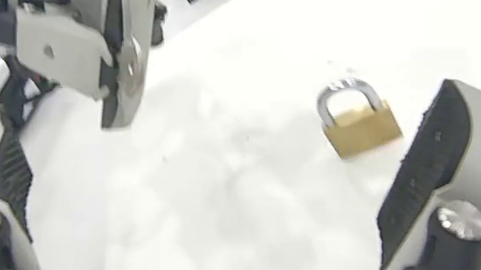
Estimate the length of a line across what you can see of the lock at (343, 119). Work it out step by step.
Real size ≈ 4.2 cm
Edges: (322, 130), (384, 101)
Size in pixels = √((384 − 322)² + (130 − 101)²) = 68 px
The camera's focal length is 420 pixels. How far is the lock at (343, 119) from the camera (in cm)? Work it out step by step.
Depth = focal length × real size / size in pixels = 420 × 4.2 / 68 = 25.9 cm
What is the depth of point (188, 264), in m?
0.297
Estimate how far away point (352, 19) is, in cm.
38.0
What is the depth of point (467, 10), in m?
0.311
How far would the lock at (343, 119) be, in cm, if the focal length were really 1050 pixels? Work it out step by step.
Depth = focal length × real size / size in pixels = 1050 × 4.2 / 68 = 64.9 cm
